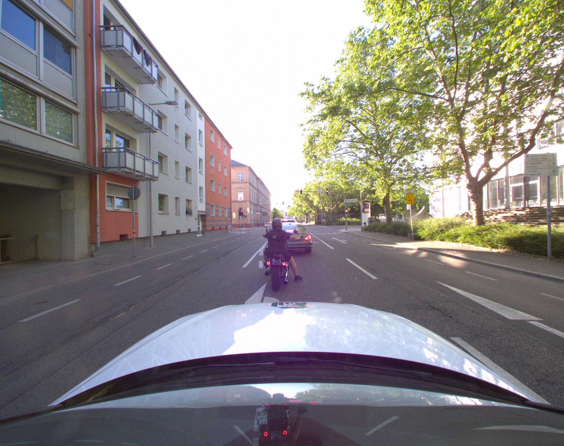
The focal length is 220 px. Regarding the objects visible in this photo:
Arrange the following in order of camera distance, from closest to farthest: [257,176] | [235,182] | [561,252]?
[561,252]
[235,182]
[257,176]

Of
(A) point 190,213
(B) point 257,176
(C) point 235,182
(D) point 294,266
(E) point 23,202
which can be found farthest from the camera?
(B) point 257,176

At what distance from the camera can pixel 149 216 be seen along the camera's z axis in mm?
13411

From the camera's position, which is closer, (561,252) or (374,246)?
(561,252)

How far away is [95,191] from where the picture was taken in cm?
972

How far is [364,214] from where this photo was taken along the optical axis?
1247 inches

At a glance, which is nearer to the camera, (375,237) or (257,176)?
(375,237)

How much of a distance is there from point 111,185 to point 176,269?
6.84 m

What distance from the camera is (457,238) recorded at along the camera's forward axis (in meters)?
11.4

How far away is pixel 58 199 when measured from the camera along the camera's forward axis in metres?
9.26

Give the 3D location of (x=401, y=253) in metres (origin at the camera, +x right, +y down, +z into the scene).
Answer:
(5.48, 1.35, 9.94)

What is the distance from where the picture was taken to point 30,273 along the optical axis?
22.6 feet

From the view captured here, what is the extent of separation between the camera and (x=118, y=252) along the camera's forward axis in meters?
11.2

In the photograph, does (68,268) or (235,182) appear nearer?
(68,268)

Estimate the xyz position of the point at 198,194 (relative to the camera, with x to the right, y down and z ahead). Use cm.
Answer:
(-788, -266, 2081)

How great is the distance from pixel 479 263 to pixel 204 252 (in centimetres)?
1162

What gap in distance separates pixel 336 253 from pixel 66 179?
11.9 meters

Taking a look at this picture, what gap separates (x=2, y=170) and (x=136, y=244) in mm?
6103

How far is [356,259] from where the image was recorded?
8368mm

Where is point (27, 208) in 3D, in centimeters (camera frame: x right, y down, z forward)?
(-1057, -59, 928)

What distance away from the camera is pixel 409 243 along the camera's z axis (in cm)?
1289

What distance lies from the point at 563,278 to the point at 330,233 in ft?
64.7

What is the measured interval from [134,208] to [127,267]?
554 centimetres
